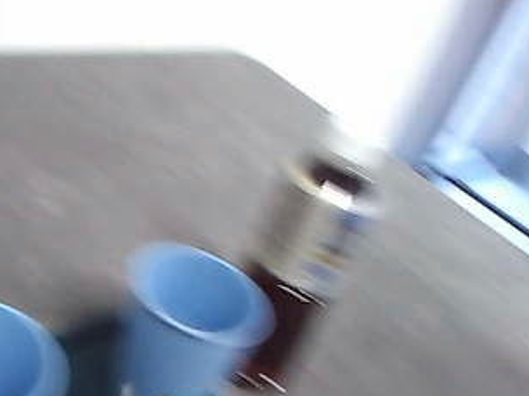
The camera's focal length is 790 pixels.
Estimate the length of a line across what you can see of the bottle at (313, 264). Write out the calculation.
Real size ~ 6.6 cm
Endpoints: (259, 238), (345, 279)
Size in pixels = sqrt((345 - 259)**2 + (279 - 238)**2) = 95 px
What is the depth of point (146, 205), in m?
0.771
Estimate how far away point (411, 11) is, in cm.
150.3
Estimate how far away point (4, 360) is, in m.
0.422
